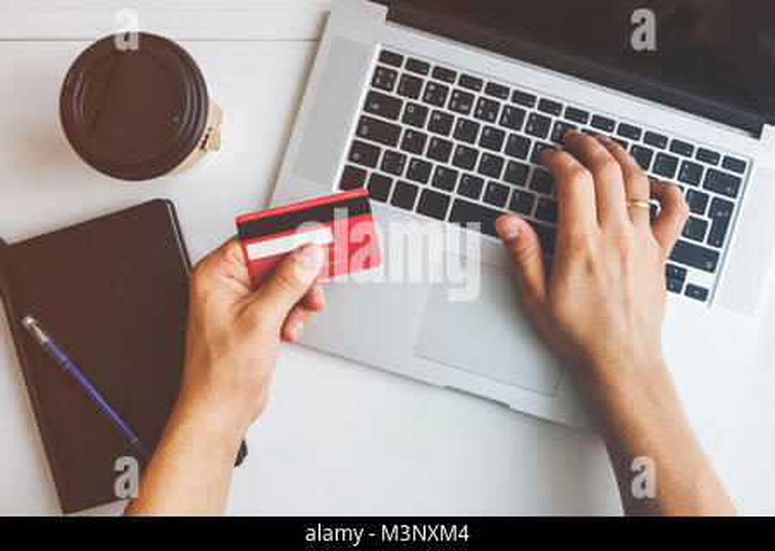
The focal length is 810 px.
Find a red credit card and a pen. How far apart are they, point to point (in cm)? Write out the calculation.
Red credit card: pixel (312, 228), depth ≈ 51.7 cm
Pen: pixel (80, 381), depth ≈ 55.5 cm
Offset across the image ≈ 19.3 cm
Depth offset = 55.5 - 51.7 = 3.8 cm
Distance = √(offset across the image² + depth offset²) = √(19.3² + 3.8²) = 19.7 cm
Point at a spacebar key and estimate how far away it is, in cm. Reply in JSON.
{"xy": [474, 216], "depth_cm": 55.8}
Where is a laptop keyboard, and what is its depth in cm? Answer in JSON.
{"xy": [505, 171], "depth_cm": 55.8}
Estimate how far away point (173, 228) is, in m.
0.561
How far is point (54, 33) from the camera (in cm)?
57.9
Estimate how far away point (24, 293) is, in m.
0.563
